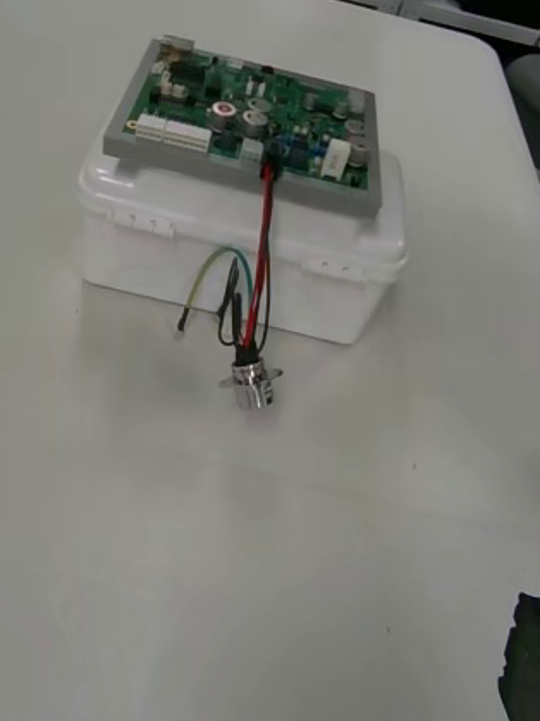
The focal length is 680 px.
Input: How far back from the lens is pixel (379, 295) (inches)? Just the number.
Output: 20.8
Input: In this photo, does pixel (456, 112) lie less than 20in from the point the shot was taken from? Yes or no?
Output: no
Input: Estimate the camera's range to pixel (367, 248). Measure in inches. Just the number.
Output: 19.6
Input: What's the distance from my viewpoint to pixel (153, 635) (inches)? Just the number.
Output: 15.8
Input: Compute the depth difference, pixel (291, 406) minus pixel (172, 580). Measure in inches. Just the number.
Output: 4.4
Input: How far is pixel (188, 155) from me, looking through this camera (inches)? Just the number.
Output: 17.7
